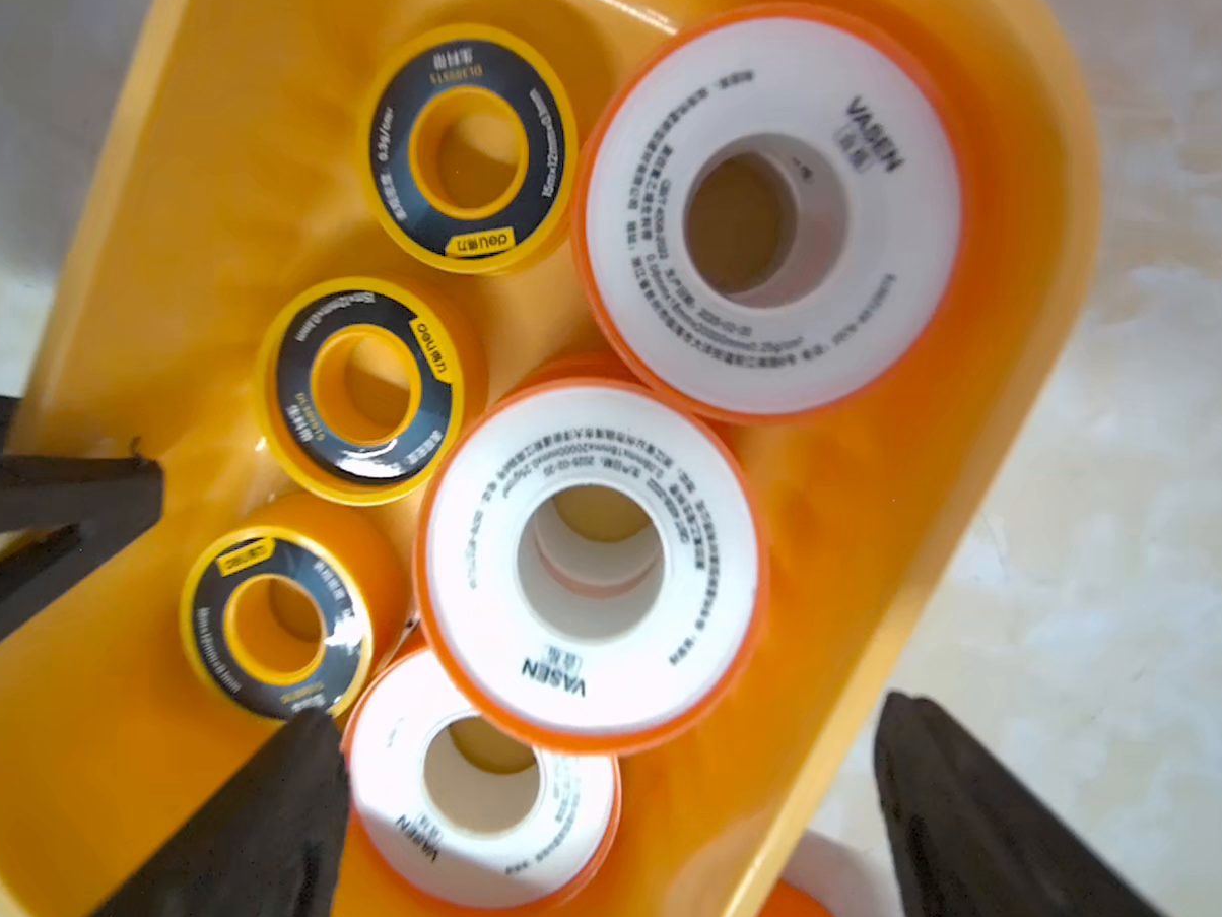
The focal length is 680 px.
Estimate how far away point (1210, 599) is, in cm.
18.0
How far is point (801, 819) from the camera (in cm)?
13.4
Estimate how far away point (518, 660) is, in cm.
14.3
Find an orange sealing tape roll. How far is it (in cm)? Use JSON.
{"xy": [294, 592], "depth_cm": 18.6}
